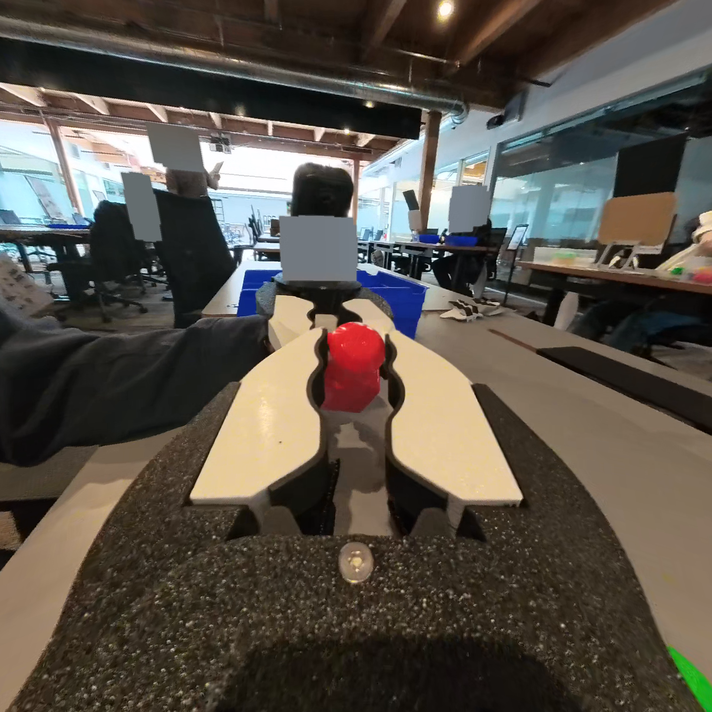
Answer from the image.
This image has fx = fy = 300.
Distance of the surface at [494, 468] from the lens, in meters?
0.068 meters.

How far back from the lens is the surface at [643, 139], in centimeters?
332.5 centimeters.

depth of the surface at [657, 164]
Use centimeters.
140.2 centimeters.

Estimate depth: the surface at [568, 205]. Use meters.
4.231 meters.

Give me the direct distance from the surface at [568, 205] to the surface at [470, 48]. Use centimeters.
239.0 centimeters.

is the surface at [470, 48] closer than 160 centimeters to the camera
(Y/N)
N.

